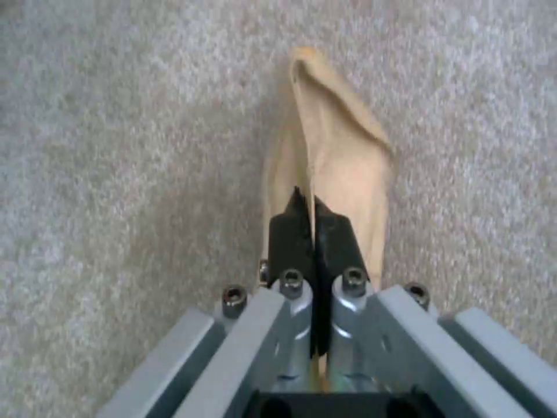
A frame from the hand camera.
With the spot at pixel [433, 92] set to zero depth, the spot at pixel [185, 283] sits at -0.035 metres.
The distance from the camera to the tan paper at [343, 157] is 0.175 metres.
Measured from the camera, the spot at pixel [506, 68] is 0.215 metres away.
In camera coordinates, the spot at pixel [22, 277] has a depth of 0.178 metres.
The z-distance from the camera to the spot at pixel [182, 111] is 0.210 metres.
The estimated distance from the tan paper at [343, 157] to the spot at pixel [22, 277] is 0.210 metres.
